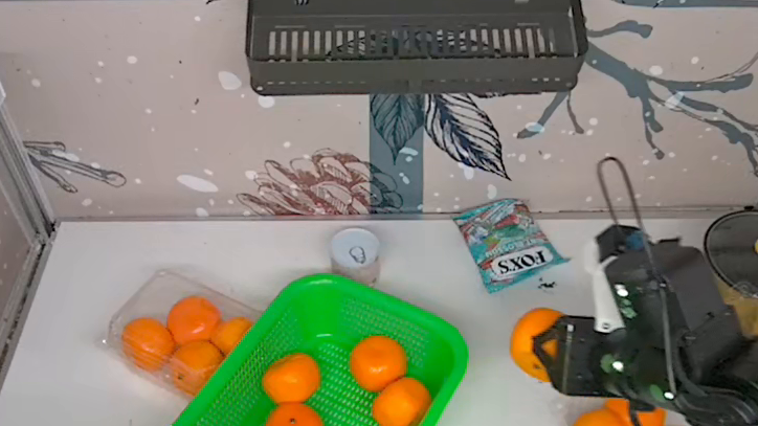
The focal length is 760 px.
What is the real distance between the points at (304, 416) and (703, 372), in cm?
52.7
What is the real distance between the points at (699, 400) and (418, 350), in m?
0.54
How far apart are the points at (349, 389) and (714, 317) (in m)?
0.58
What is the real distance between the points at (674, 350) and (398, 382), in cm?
47.9
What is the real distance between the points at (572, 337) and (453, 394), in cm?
30.6
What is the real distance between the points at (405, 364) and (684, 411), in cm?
51.7
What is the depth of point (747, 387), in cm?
47.8
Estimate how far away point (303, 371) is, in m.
0.97
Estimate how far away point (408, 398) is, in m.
0.93
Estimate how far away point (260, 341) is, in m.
0.98
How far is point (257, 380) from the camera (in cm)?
98.9
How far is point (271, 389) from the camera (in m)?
0.98
